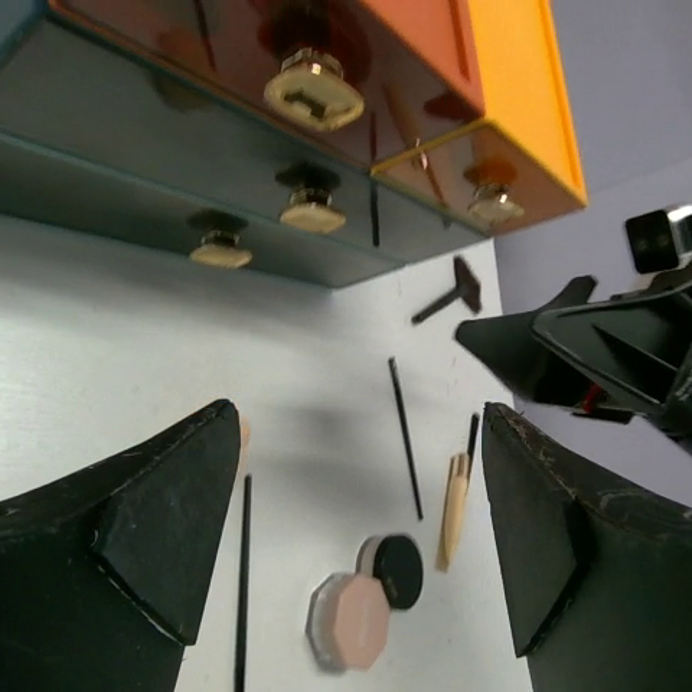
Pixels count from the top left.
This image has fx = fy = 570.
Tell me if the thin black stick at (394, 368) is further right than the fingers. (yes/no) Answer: Yes.
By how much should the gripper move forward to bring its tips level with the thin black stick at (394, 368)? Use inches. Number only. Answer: 10.7
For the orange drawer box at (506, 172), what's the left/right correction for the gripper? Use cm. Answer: right 7.8
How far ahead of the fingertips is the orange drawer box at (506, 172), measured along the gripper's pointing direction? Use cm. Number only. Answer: 20.8
